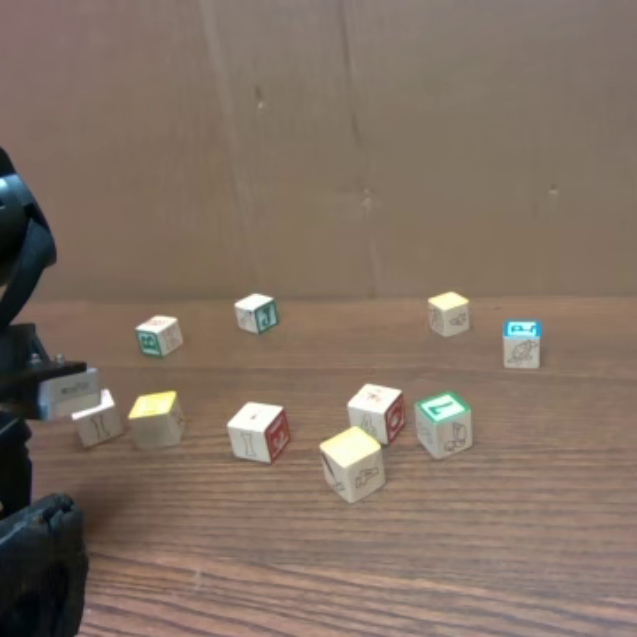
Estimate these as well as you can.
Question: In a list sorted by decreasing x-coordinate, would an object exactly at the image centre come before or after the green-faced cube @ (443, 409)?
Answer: After.

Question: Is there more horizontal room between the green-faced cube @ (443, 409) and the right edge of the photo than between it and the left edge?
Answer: No.

